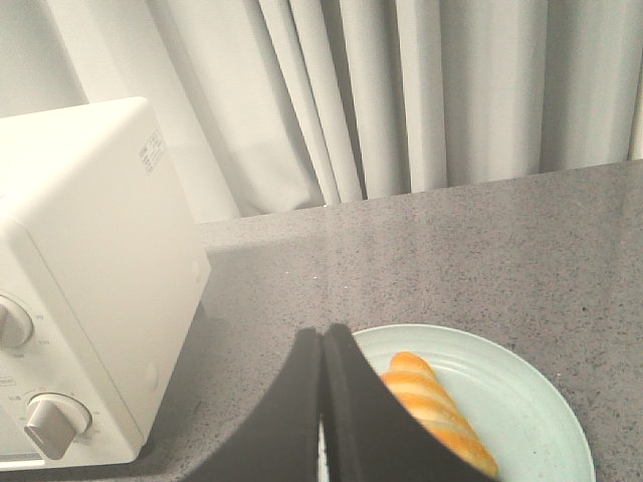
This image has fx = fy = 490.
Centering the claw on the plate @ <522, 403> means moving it 133 millimetres right and 152 millimetres down.
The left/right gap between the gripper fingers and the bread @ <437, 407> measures 69 millimetres right.
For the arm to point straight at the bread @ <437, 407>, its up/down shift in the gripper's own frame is 133 millimetres down.
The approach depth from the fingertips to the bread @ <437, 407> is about 142 millimetres.
